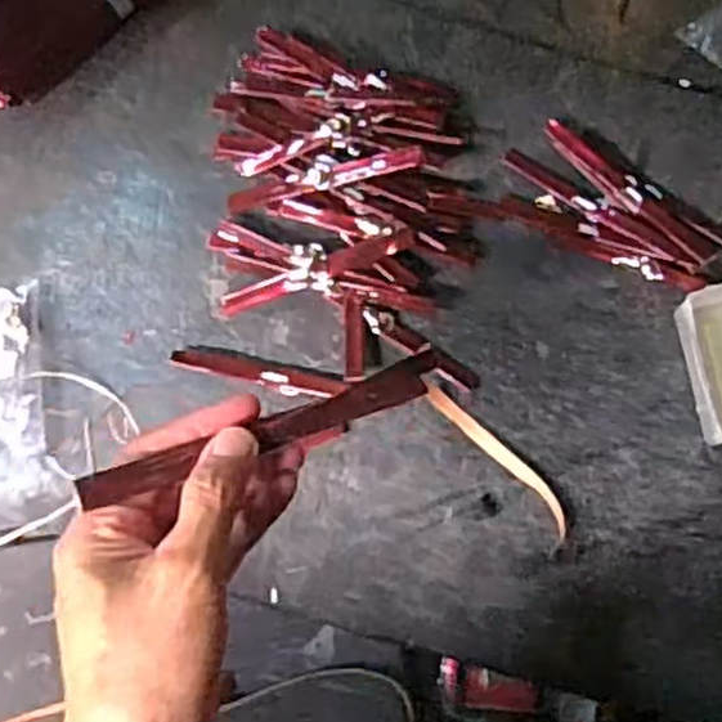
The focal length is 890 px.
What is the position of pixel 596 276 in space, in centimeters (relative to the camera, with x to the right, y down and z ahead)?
(16.5, -5.9, 60.5)

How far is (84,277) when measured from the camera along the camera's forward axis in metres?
0.66

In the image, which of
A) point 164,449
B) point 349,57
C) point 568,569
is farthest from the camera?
point 349,57

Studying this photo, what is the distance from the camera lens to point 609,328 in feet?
1.97

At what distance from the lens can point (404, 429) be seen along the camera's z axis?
0.61 m

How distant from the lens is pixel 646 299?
0.59 m

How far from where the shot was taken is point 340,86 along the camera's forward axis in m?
0.63

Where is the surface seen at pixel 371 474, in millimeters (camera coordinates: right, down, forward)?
(10, 74, 606)

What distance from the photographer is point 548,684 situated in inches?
23.17

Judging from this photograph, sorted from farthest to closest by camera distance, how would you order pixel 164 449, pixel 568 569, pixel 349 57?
pixel 349 57 → pixel 568 569 → pixel 164 449

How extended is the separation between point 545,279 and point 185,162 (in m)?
0.27

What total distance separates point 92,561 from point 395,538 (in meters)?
0.27

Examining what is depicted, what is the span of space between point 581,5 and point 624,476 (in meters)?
0.36

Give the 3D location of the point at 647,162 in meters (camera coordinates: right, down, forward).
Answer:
(0.209, -0.144, 0.619)

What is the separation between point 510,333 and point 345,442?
0.13 m

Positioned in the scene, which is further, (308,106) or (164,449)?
(308,106)

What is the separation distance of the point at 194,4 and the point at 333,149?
16.2 centimetres

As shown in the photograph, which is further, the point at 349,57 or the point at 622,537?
the point at 349,57

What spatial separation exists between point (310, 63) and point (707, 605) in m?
0.47

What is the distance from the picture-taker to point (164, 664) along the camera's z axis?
332mm

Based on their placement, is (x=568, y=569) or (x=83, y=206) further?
(x=83, y=206)

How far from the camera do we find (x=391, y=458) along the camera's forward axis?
0.61 metres

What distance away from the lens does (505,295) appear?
61.6 centimetres
